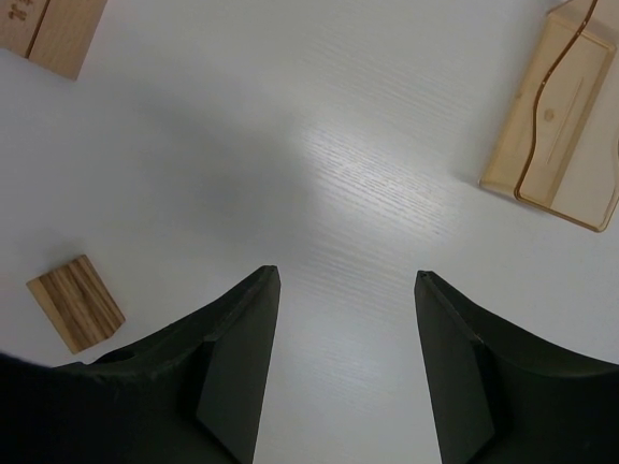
* **fingertip-to-striped block distance (millimeters):** 239
* **end effector lateral offset to the amber box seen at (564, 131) (millimeters; positive means right):** 186
* **depth to the amber box (millimeters):** 357
